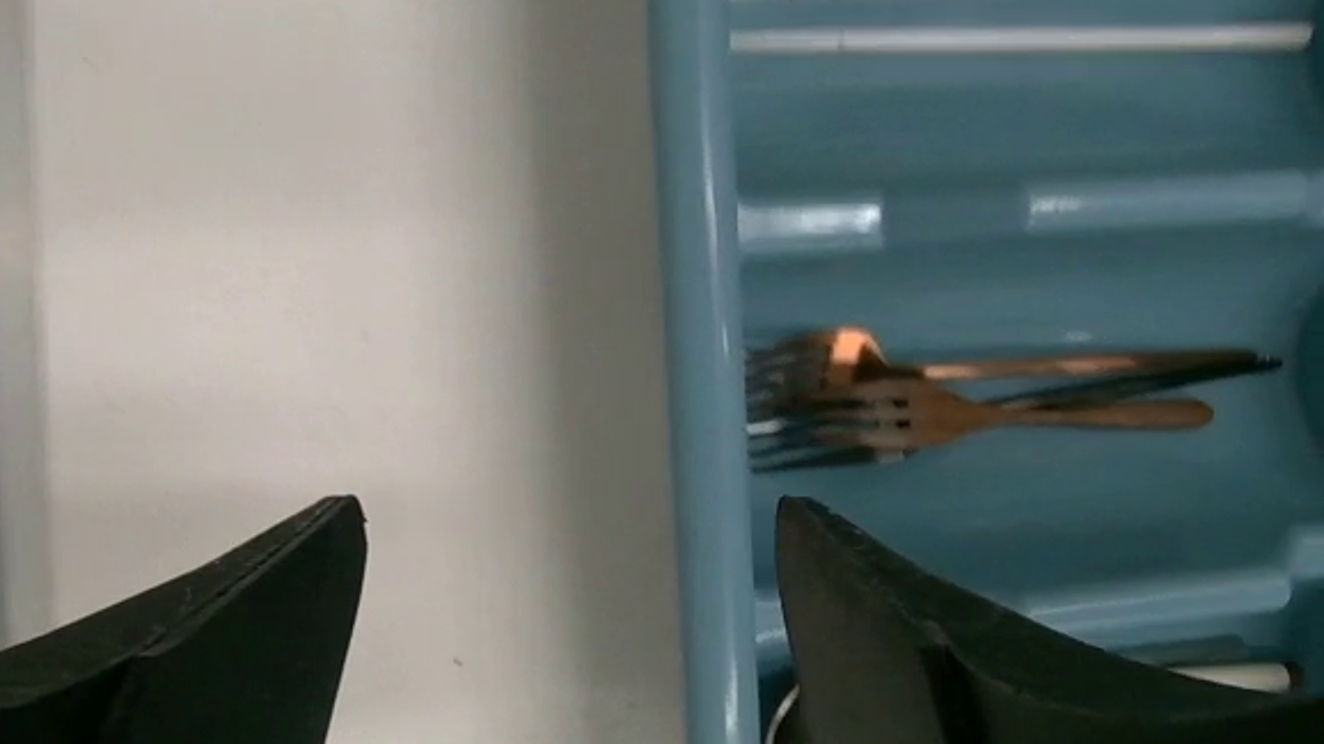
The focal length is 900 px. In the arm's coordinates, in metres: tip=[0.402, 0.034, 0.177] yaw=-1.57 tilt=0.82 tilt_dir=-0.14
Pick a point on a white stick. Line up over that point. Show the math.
White stick: pixel (1189, 37)
Going straight down, the gripper lands at: (511, 430)
Gap right in the picture ≈ 0.241 m
Gap up in the picture ≈ 0.138 m
Picture right, in the arm's axes = (cos(yaw), sin(yaw)) = (cos(-1.57), sin(-1.57)) = (0.001, -1.000)
Picture up, in the arm's axes = (-sin(yaw), cos(yaw)) = (1.000, 0.001)
Move = gap right × picture right + gap up × picture up = 0.241 × (0.001, -1.000) + 0.138 × (1.000, 0.001) = (0.138, -0.241) m
Goal = tip + move = (0.402, 0.034) + (0.138, -0.241) = (0.540, -0.207) m
Length of the move = √(0.138² + (-0.241)²) = 0.278 m
Lined up already (within 0.02 m)? 0.278 ≥ 0.02, so no
